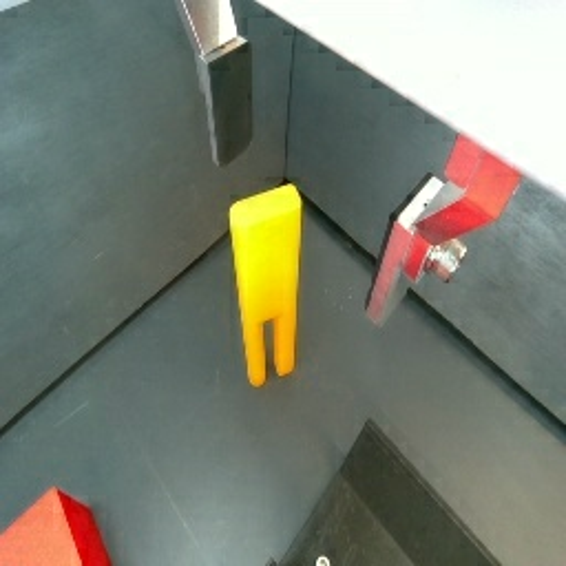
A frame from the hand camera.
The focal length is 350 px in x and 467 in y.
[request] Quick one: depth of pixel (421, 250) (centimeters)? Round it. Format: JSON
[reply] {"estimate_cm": 11}
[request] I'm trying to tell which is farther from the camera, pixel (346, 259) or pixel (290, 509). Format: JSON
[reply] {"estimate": "pixel (346, 259)"}
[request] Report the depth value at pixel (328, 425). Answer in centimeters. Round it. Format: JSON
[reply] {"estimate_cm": 29}
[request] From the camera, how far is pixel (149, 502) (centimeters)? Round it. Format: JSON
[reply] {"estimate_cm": 26}
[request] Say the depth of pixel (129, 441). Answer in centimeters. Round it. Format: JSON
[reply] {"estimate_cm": 28}
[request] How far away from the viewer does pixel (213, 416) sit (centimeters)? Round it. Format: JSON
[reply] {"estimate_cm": 29}
